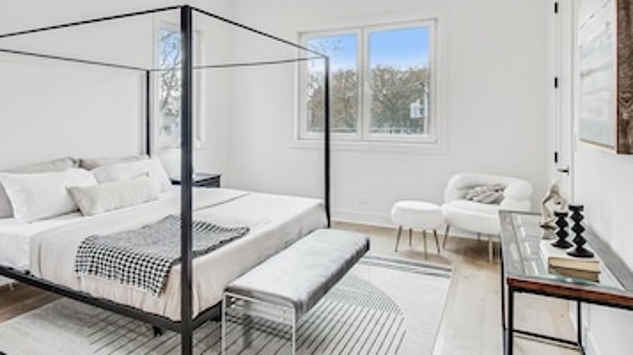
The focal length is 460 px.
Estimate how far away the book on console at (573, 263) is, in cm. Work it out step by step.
Opposite edges: (539, 253), (601, 272)
Real size ≈ 23.3 cm
Size in the image = √((601 − 539)² + (272 − 253)²) = 65 px
Depth = focal length × real size ÷ size in the image = 460 × 23.3 ÷ 65 = 164.9 cm
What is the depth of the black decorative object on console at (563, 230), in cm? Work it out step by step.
Opposite edges: (564, 210), (562, 249)
Real size ≈ 16.1 cm
Size in the image = √((564 − 562)² + (249 − 210)²) = 39 px
Depth = focal length × real size ÷ size in the image = 460 × 16.1 ÷ 39 = 189.9 cm
